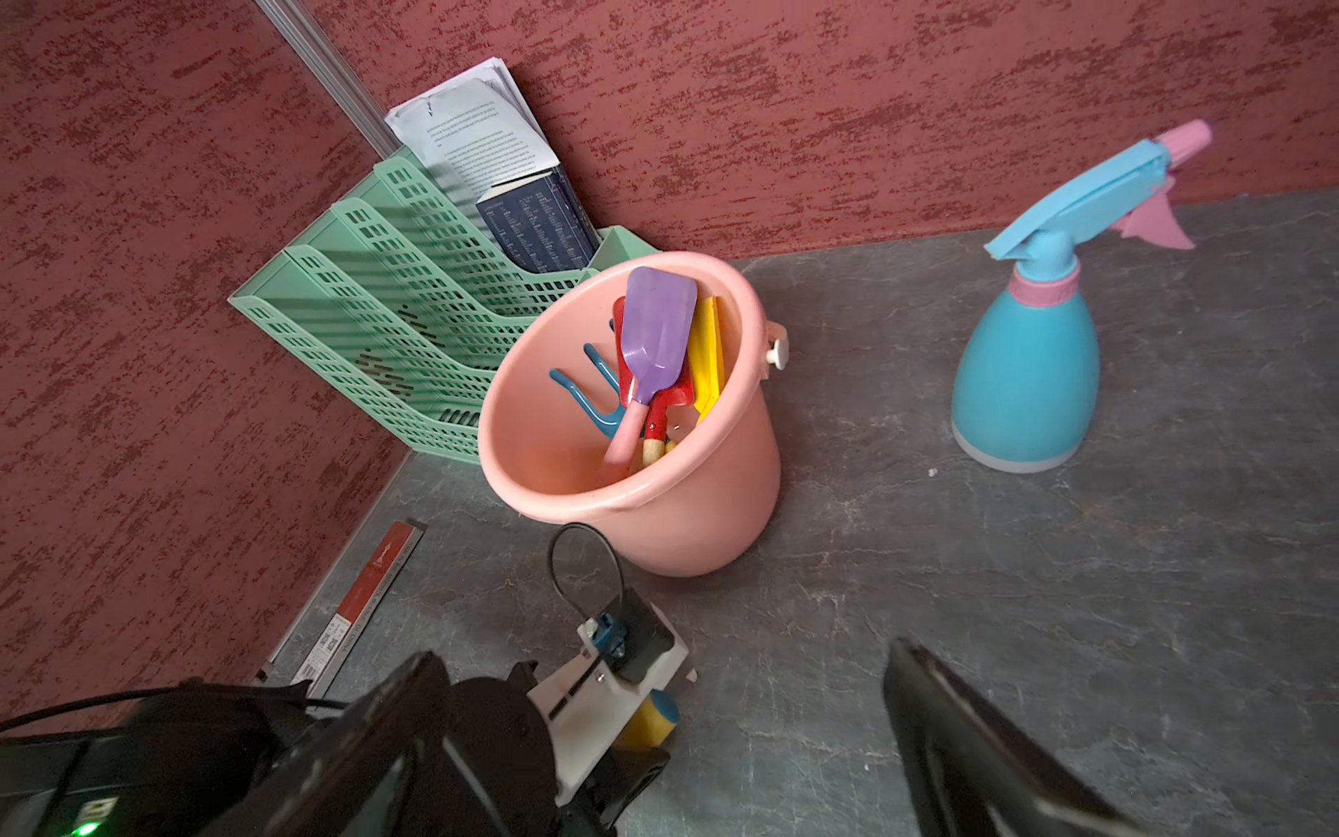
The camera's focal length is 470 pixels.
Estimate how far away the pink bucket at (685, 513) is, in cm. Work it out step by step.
Physical span ≈ 19.4 cm
Edges: (596, 527), (715, 258)
Span in the image = sqrt((715 - 596)^2 + (527 - 258)^2) = 294 px
Distance from the camera = focal length * physical span / span in the image = 470 * 19.4 / 294 = 31.0 cm
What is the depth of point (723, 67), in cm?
48.9
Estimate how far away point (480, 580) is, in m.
0.505
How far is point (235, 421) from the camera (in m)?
0.591
